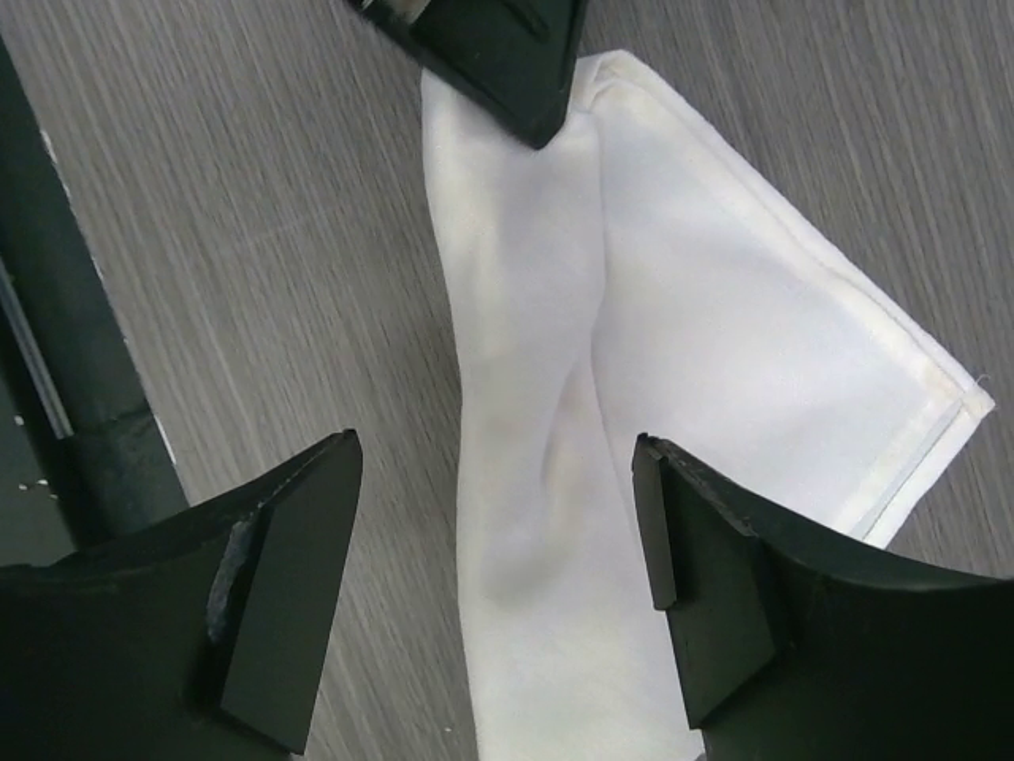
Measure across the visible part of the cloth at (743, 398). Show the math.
Real size ≈ 18.7 cm
Endpoints: (461, 421), (972, 381)
Size in pixels = √((972 - 461)² + (421 - 381)²) = 513 px
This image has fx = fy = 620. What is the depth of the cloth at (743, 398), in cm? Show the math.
Depth = focal length × real size / size in pixels = 620 × 18.7 / 513 = 22.6 cm
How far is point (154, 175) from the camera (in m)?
0.205
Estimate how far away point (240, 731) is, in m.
0.087
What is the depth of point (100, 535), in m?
0.219
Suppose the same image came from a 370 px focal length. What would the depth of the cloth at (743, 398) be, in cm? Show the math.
Depth = focal length × real size / size in pixels = 370 × 18.7 / 513 = 13.5 cm
